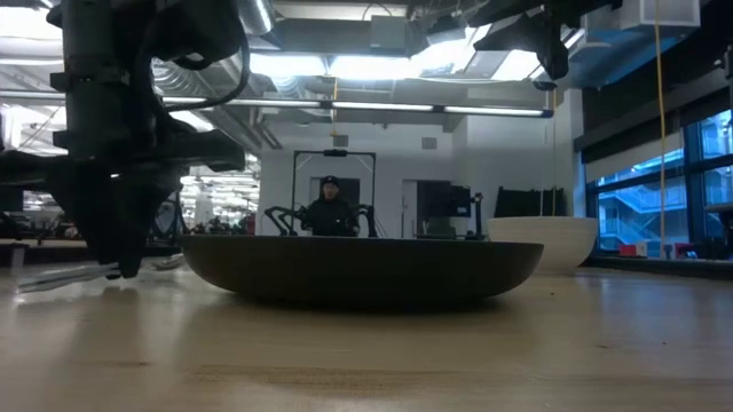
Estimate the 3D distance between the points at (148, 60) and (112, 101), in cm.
4.9
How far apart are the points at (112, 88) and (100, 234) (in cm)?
10.4
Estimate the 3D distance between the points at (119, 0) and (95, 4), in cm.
3.5
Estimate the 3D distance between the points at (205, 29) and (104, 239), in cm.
16.6
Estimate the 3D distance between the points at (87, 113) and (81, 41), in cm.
5.2
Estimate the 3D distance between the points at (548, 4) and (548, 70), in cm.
8.6
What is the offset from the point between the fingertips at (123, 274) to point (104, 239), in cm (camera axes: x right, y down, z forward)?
-0.7, -2.7, -0.9
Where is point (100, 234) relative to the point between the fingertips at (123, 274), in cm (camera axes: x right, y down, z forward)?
-0.8, -3.1, -1.2
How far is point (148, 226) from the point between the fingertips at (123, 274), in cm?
3.9
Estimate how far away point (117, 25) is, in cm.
25.2
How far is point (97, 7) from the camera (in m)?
0.265
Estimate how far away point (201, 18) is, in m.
0.243
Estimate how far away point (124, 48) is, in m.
0.272
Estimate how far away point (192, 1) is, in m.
0.238
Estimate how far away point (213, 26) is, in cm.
25.4
